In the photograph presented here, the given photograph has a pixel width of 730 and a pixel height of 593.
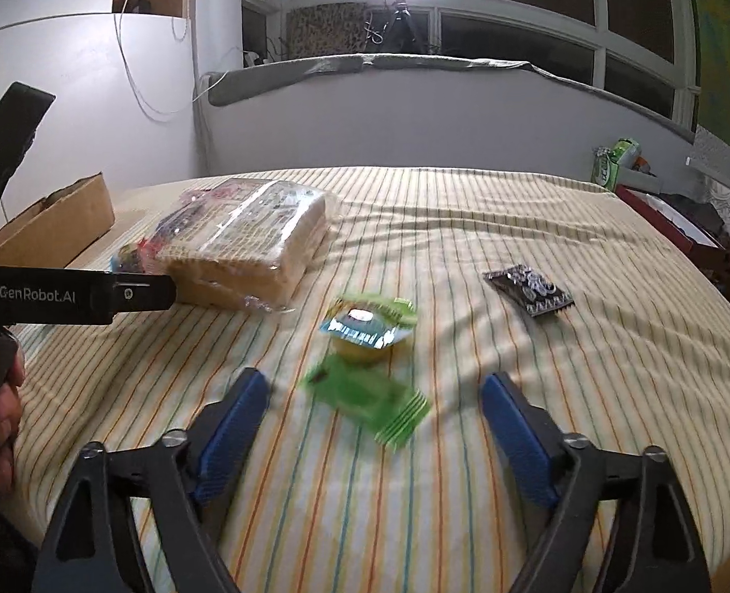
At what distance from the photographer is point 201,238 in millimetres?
154

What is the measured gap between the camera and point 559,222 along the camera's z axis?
0.23 metres

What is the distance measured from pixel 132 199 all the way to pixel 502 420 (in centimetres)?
48.9

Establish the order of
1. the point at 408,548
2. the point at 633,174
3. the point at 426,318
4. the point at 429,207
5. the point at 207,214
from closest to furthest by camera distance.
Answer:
1. the point at 408,548
2. the point at 426,318
3. the point at 207,214
4. the point at 429,207
5. the point at 633,174

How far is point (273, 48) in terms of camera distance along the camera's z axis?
106.2 cm

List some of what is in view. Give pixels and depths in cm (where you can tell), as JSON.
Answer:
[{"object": "red box", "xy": [670, 218]}, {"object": "green jelly-cup packet", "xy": [370, 347], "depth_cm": 11.1}, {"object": "green pack", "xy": [613, 166], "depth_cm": 57.3}, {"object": "small black packet", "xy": [528, 290], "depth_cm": 14.2}]

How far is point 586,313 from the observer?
0.14 metres

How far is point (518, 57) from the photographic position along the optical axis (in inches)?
41.00

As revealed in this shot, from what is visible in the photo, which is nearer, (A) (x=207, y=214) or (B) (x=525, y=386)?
(B) (x=525, y=386)

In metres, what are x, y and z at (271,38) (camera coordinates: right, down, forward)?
(-0.425, -1.145, 1.033)

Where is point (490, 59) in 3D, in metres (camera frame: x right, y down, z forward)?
(0.295, -0.558, 0.557)

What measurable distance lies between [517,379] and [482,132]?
73.0 cm

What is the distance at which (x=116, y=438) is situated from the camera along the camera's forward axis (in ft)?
0.29

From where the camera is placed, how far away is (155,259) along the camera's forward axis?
14.7cm

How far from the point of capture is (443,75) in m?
0.59

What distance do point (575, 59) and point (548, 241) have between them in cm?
161.9

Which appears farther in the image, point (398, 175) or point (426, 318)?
point (398, 175)

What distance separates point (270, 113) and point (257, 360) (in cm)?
75.5
